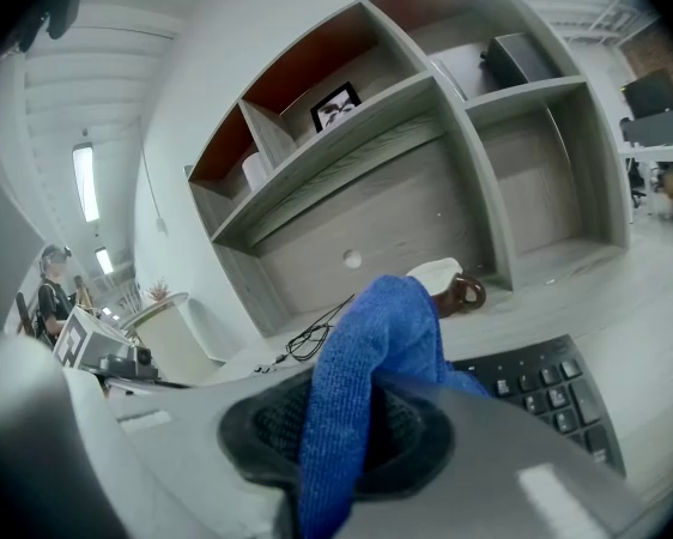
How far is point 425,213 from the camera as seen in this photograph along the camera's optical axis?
1.149ft

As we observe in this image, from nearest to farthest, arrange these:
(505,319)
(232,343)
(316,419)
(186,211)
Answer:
(316,419) < (505,319) < (186,211) < (232,343)

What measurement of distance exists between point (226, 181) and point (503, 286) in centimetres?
79.7

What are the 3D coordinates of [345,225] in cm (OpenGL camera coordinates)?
(2.2, 10.8, -43.7)

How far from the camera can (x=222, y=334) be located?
1.14m

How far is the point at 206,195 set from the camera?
1.580ft

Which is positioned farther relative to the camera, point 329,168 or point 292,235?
point 292,235

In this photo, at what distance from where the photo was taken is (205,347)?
1493 millimetres

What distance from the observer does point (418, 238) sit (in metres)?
0.38

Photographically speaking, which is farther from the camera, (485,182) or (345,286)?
(345,286)

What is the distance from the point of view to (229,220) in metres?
0.41

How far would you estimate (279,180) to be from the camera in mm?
336

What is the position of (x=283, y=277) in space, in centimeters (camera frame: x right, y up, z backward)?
(-17.6, -2.5, -58.2)

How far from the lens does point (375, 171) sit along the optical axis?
1.185 feet

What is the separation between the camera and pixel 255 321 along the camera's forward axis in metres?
0.51

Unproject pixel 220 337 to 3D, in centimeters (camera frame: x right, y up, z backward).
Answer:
(-86.2, -49.8, -116.6)

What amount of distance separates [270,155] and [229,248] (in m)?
0.33

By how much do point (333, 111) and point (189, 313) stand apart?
70.63 inches

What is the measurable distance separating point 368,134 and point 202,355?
132.1cm

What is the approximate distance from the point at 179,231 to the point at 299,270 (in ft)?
3.38

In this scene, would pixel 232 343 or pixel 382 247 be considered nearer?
pixel 382 247

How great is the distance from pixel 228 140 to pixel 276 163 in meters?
0.23

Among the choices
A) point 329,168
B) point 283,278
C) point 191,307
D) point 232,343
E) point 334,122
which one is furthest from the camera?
point 191,307
